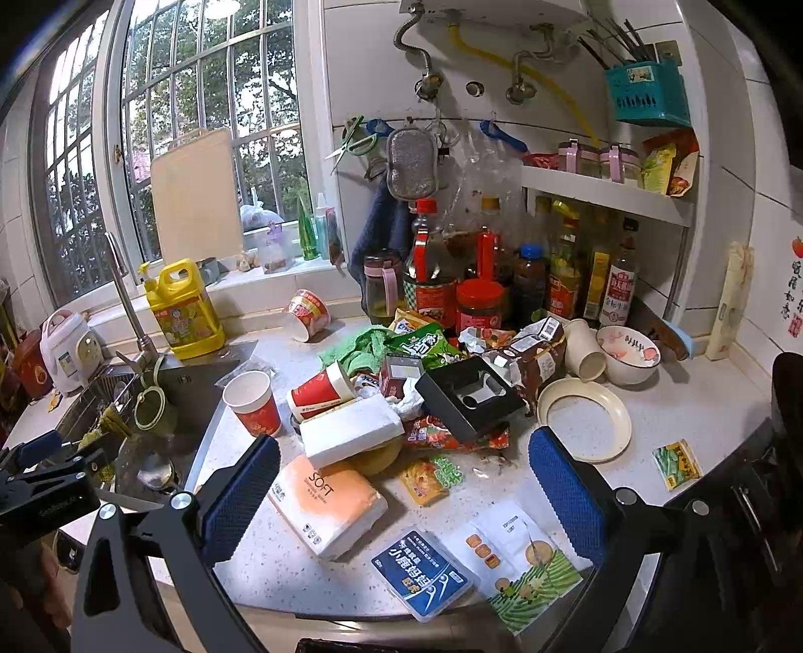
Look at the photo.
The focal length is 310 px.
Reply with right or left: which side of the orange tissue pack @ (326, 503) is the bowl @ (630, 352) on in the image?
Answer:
Right.
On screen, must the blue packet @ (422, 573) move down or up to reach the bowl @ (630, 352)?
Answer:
Up.
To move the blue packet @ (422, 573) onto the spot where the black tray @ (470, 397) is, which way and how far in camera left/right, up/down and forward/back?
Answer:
Right 6.1cm, then up 14.0cm, then forward 13.3cm.
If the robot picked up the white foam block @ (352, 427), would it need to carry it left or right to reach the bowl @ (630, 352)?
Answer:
Right.
